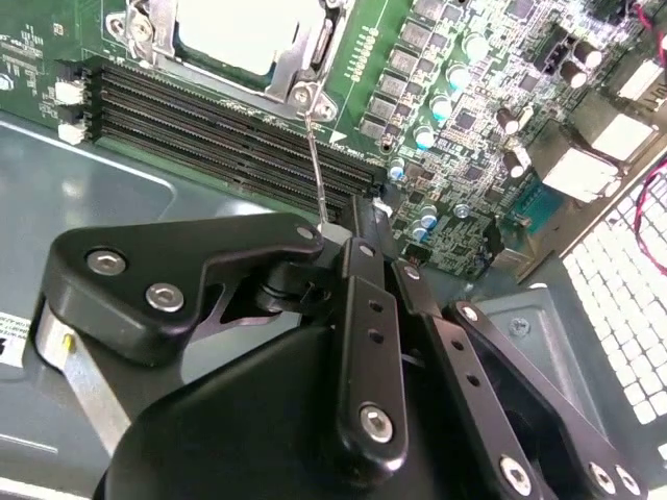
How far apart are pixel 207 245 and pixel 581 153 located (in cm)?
14.3

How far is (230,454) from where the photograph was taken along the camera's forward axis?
58 millimetres

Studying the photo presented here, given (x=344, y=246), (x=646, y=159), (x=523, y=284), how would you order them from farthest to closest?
1. (x=523, y=284)
2. (x=646, y=159)
3. (x=344, y=246)

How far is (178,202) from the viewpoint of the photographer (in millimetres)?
207

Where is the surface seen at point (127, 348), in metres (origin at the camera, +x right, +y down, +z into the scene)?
(-0.035, 0.017, 0.069)

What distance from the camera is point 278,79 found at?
17.4 centimetres

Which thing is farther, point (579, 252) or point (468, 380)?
point (579, 252)

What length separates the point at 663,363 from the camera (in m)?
0.121

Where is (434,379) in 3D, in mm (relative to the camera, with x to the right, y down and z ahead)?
(22, 28, 88)

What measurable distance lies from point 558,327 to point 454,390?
104 mm

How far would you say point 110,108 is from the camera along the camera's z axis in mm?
193

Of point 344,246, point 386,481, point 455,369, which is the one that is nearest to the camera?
point 386,481

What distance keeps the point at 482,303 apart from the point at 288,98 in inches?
4.93

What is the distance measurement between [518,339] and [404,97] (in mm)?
111

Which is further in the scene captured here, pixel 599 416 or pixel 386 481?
pixel 599 416

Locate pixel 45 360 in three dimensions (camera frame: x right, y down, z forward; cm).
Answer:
(-5.5, 2.2, 7.8)

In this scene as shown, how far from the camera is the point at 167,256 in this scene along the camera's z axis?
8.2 cm

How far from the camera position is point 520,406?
0.328 ft

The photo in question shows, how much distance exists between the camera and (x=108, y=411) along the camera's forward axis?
2.62 inches

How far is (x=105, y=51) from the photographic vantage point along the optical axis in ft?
0.592

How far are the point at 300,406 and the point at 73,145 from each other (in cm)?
20.1

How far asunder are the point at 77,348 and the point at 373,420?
0.052m

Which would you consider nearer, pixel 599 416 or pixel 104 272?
pixel 104 272
